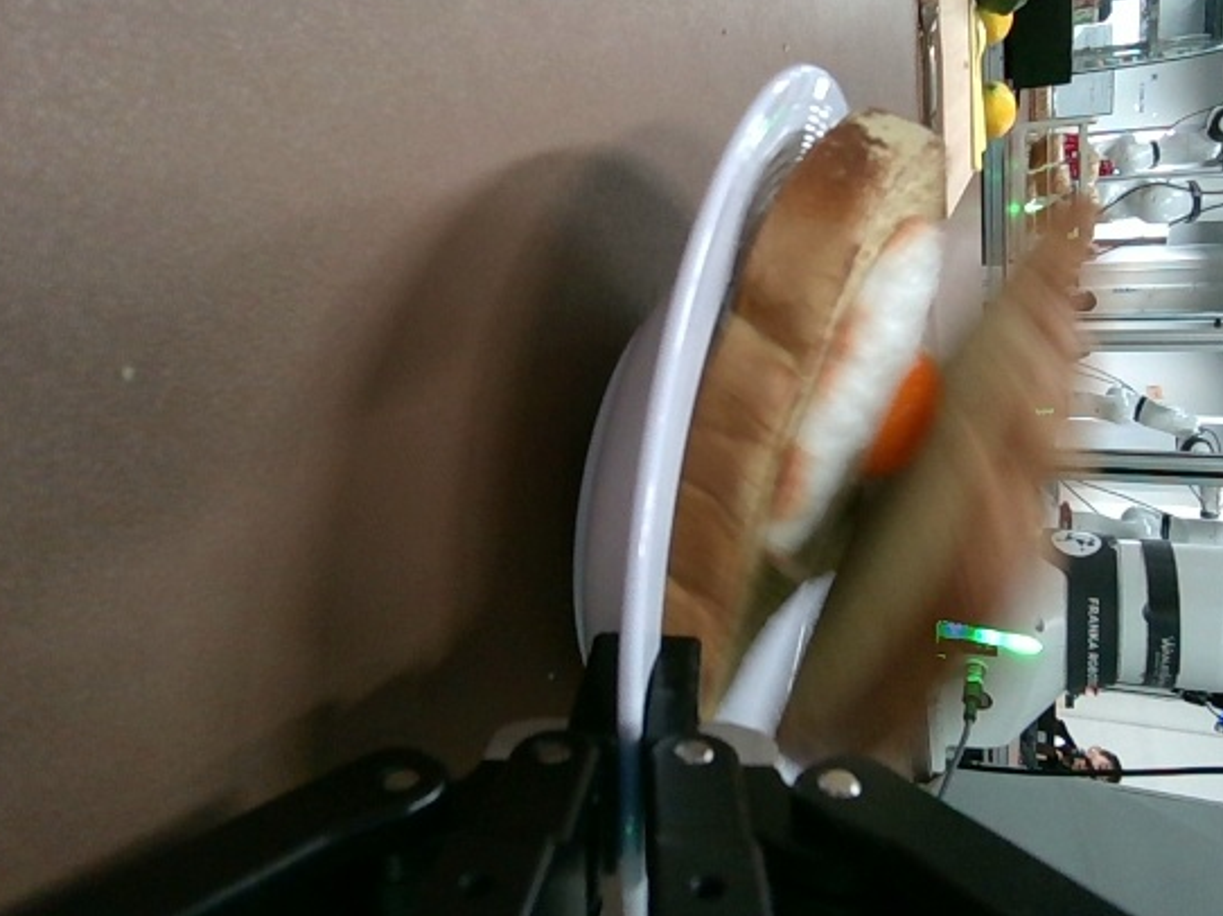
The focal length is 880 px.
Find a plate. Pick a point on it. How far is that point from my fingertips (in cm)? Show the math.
Where the fingertips would meet: at (644, 717), depth ≈ 16.4 cm
Plate: at (684, 319), depth ≈ 13.9 cm
Ahead = object depth - fingertip depth = 13.9 - 16.4 = -2.5 cm
Right of the fingertips ≈ 0.8 cm
Down from the fingertips ≈ -7.3 cm
Total distance = √(ahead² + right² + down²) = √((-2.5)² + 0.8² + (-7.3)²) = 7.8 cm
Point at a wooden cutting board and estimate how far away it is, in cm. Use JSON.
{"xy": [951, 66], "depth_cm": 77.9}
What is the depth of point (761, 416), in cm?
16.0
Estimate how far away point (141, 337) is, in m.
0.104
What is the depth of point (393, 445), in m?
0.144
